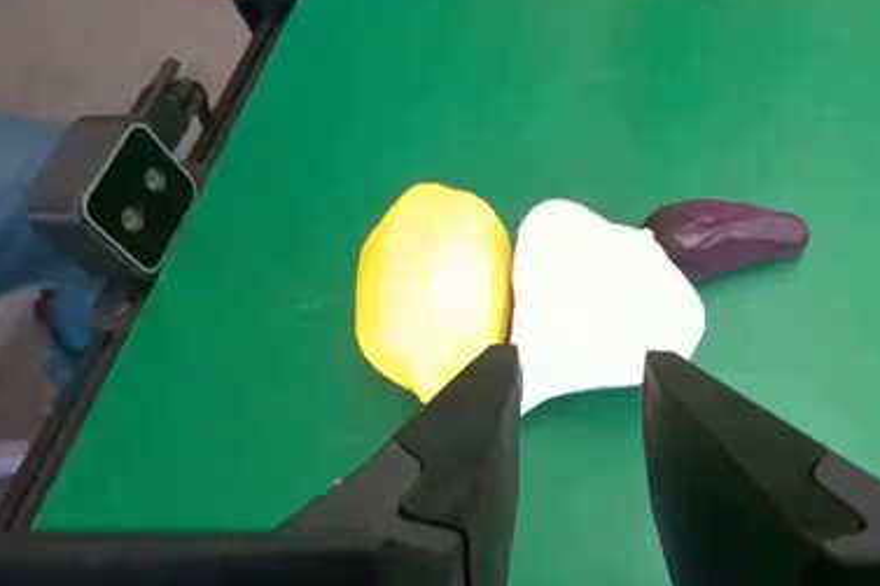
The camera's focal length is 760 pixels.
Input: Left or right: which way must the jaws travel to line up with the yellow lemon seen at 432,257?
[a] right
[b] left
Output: [b]
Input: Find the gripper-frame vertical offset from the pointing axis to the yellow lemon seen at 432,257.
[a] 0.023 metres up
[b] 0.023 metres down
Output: [b]
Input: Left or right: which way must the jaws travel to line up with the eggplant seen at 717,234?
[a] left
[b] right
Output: [b]
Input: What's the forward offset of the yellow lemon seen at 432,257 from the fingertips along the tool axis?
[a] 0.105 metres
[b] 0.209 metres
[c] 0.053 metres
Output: [a]
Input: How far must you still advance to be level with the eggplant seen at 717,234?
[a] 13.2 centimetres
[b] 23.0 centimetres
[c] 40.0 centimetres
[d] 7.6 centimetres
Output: [a]
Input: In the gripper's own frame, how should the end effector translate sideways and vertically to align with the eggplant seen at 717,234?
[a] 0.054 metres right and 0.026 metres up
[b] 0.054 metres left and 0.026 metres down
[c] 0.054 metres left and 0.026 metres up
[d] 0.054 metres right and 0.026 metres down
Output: [d]
